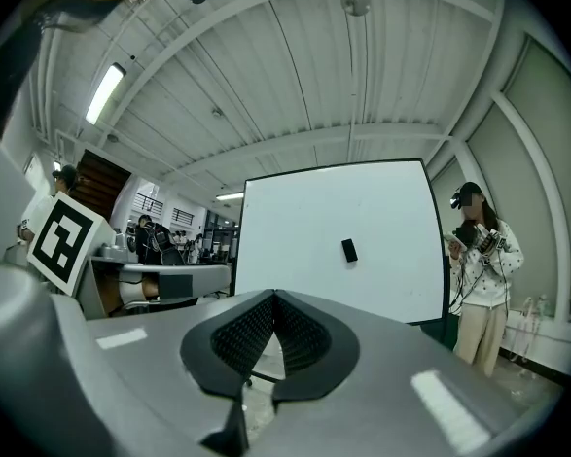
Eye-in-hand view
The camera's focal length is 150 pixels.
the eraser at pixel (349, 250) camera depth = 0.64 m
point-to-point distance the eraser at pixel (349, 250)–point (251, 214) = 0.58 m
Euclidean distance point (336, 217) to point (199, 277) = 0.67 m
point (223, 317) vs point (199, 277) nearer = Point (223, 317)
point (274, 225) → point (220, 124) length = 1.79 m
